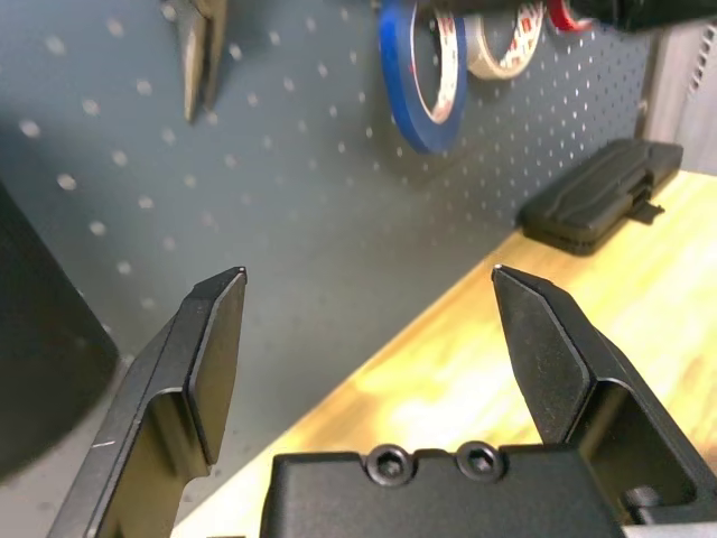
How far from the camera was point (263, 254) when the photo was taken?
0.26 meters

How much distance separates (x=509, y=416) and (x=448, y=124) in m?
0.22

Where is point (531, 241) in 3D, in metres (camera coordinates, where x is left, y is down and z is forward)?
(-0.198, -0.034, 0.499)

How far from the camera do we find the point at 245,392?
0.29 m

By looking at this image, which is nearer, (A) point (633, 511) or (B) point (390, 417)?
(A) point (633, 511)

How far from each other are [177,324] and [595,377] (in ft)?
0.27

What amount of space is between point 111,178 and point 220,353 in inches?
5.29

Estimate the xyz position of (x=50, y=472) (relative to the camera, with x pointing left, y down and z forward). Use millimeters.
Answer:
(155, 102, 222)

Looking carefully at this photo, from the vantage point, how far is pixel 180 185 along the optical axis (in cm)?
21.4

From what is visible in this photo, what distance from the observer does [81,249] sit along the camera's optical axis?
193 millimetres

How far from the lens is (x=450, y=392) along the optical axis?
346 millimetres

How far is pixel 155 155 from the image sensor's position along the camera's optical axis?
20.1cm

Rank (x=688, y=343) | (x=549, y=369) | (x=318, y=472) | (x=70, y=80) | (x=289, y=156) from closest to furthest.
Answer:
(x=318, y=472), (x=549, y=369), (x=70, y=80), (x=289, y=156), (x=688, y=343)

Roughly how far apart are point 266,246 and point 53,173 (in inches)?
4.42

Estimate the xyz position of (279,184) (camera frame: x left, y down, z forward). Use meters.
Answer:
(0.045, -0.050, 0.254)

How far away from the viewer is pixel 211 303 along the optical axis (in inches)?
3.97

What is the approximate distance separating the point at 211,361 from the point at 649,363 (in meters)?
0.37

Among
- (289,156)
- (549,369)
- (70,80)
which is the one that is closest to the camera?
(549,369)

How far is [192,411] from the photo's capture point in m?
0.08

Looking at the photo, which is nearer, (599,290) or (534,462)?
(534,462)

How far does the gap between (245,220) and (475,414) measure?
0.22 m

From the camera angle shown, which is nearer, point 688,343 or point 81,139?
point 81,139

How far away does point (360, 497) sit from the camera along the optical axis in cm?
5.8
